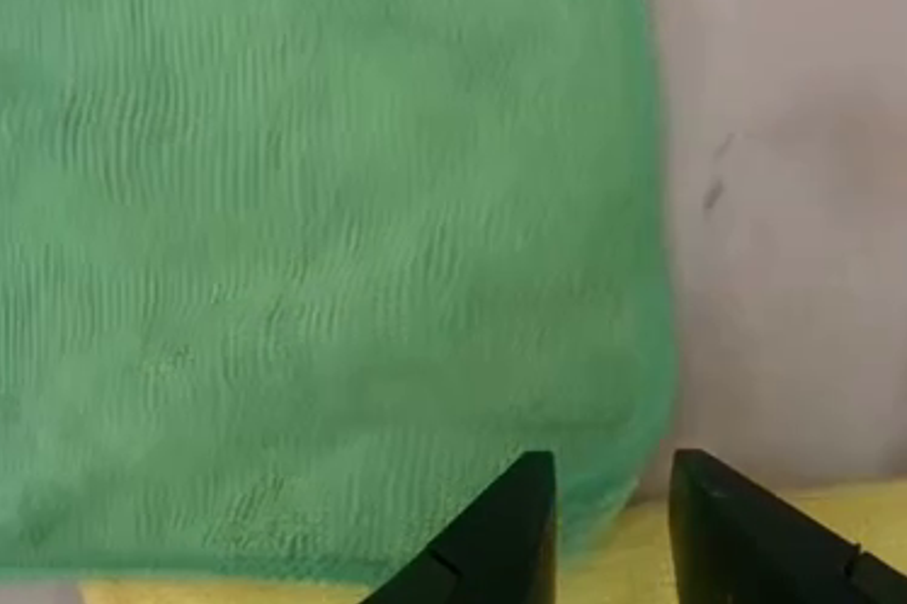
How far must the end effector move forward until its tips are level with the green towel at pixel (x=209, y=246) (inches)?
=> About 1.6 in.
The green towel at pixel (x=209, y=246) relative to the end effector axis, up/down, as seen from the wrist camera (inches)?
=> Up by 1.1 in.
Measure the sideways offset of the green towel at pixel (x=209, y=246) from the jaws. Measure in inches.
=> Left by 2.6 in.
